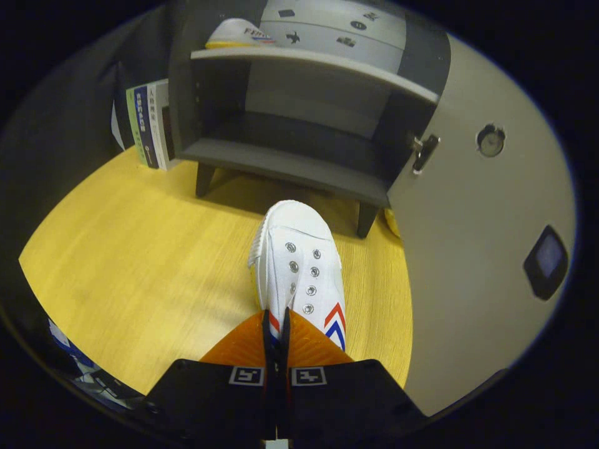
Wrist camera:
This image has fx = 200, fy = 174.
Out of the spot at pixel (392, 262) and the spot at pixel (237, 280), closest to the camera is the spot at pixel (237, 280).
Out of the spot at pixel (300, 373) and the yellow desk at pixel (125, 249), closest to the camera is the spot at pixel (300, 373).
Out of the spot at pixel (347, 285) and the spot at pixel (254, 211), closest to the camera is the spot at pixel (347, 285).
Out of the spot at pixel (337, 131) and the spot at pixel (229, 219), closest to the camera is the spot at pixel (229, 219).
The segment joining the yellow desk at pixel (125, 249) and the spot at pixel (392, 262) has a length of 0.48 m.
